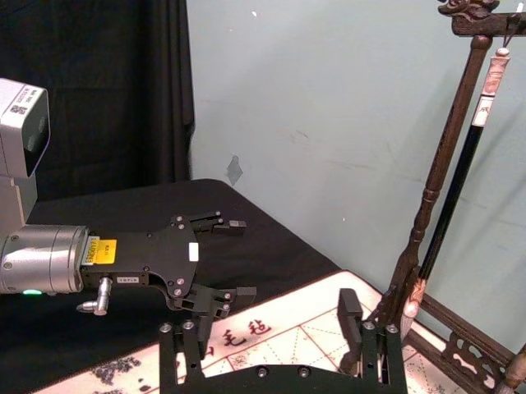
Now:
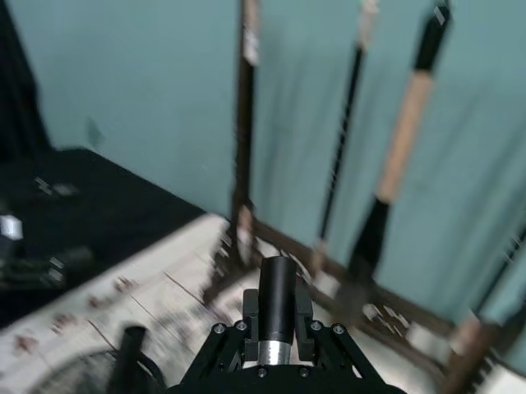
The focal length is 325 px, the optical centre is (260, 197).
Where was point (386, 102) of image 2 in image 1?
out of view
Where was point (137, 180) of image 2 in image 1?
[272, 221]
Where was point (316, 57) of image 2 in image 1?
out of view
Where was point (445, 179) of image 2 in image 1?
out of view
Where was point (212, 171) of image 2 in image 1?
[353, 227]
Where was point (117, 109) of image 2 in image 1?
[265, 152]
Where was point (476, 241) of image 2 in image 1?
out of view
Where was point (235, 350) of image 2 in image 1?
on the gripper
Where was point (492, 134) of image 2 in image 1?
out of view
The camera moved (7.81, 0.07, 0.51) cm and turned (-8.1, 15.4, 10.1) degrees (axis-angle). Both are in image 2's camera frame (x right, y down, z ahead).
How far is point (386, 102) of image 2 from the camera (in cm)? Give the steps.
Match in image 1: out of view, so can't triangulate
Depth ≈ 31.0 cm
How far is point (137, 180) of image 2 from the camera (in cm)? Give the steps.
Match in image 1: (272, 221)
Lens distortion: small
With the camera's turn undone = (272, 221) rotated by (8.1, -15.4, -10.1) degrees = (184, 180)
Disparity in x = 184 − 137 = 47 px
Pixels from centre = 184 − 260 = -76 px
Depth = (focal length × move right − pixels from centre × move ahead) ÷ disparity = (325 × 7.81 − (-76) × 0.51) ÷ 47 = (2538.25 − (-38.76)) ÷ 47 = 2577.01 ÷ 47 = 54.8 cm
